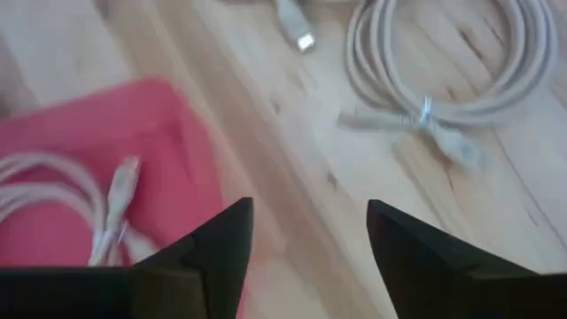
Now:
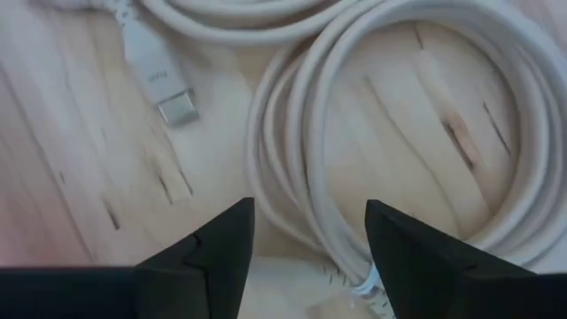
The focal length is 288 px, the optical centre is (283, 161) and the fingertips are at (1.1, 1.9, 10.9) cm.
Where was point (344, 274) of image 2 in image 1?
[409, 113]
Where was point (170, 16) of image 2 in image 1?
out of view
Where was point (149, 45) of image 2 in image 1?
[290, 9]
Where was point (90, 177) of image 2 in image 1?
[262, 88]
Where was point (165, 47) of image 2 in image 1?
[299, 9]
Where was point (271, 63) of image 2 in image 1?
[354, 12]
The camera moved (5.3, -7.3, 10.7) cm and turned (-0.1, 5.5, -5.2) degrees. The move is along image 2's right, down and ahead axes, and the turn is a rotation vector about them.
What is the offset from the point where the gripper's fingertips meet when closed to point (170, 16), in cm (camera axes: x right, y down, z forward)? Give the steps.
Match in image 1: out of view, so can't triangulate
Depth ≈ 12.3 cm
Right of the camera = (x - centre x) × depth / focal length = (170 - 283) × 12.3 / 288 = -4.8 cm
Down from the camera = (y - centre y) × depth / focal length = (16 - 161) × 12.3 / 288 = -6.2 cm
From the fingertips = (right, down, depth) - fingertips = (-4.8, -6.2, 12.3) - (1.1, 1.9, 10.9) = (-5.9, -8.1, 1.4) cm
Between the fingers? no
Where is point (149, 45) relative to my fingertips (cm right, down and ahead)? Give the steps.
Match in image 1: (290, 9)
Lens distortion: small
Corrected for the turn = (290, 9) rotated by (0.1, -5.5, 5.2) degrees = (276, 8)
Shift in x = 276 - 149 = 127 px
Pixels from centre = 276 - 283 = -7 px
Depth = (focal length × move right - pixels from centre × move ahead) / shift = (288 × 5.3 - (-7) × 10.7) / 127 = (1526.4 - (-74.9)) / 127 = 1601.3 / 127 = 12.6 cm
Right of the camera = (x - centre x) × depth / focal length = (149 - 283) × 12.6 / 288 = -5.9 cm
Down from the camera = (y - centre y) × depth / focal length = (45 - 161) × 12.6 / 288 = -5.1 cm
From the fingertips = (right, down, depth) - fingertips = (-5.9, -5.1, 12.6) - (1.1, 1.9, 10.9) = (-7.0, -7.0, 1.7) cm
Between the fingers? no
